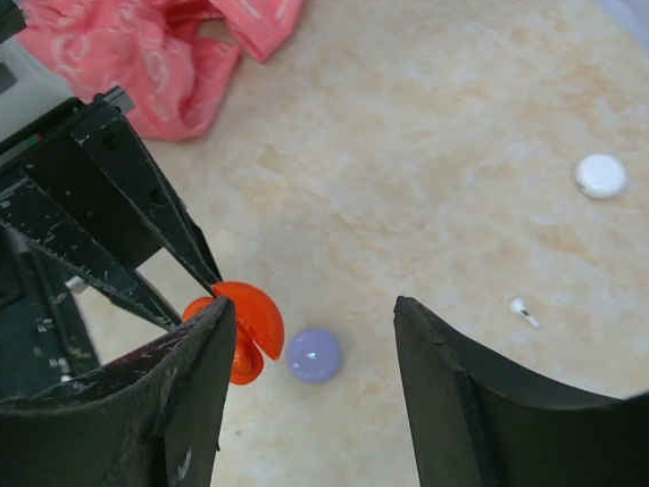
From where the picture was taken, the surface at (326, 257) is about 44.9 centimetres away.
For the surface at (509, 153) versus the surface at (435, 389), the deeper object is the surface at (509, 153).
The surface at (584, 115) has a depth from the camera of 50.0 centimetres.
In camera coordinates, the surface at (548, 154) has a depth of 48.4 centimetres.
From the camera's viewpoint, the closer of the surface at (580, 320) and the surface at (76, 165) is the surface at (76, 165).
